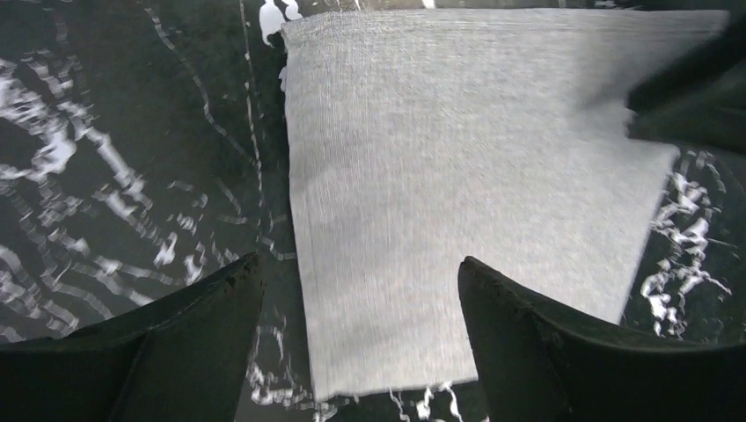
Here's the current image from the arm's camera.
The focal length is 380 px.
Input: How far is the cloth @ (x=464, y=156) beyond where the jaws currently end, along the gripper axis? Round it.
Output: Estimated 10cm.
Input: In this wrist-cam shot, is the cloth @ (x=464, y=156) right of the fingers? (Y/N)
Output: Y
